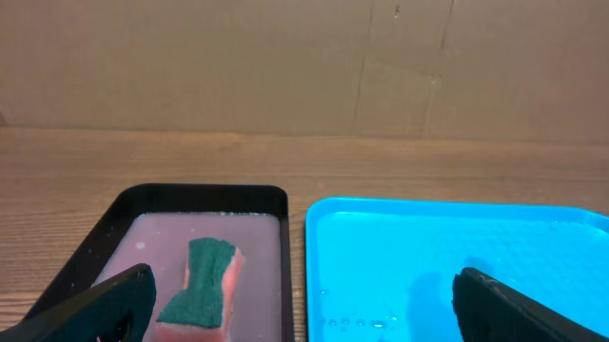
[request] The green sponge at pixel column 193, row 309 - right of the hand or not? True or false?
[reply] False
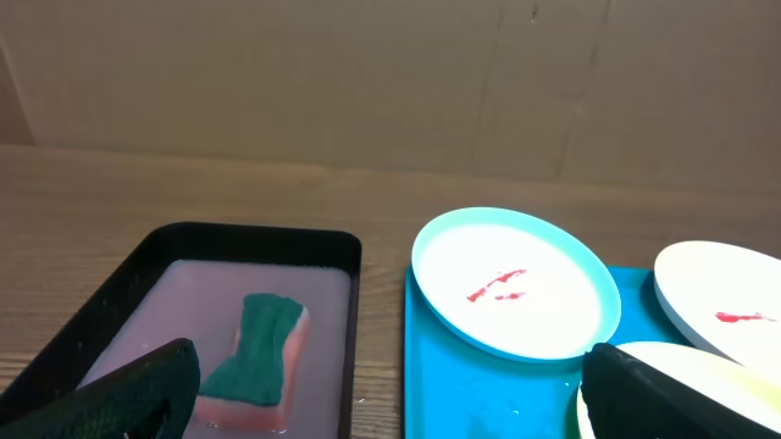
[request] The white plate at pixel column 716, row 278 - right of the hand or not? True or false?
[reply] True
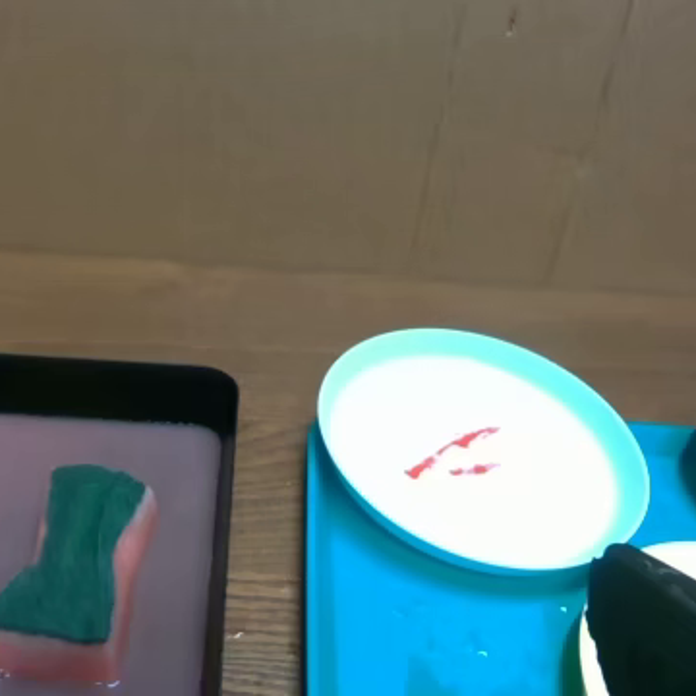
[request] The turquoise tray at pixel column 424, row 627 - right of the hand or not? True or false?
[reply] True
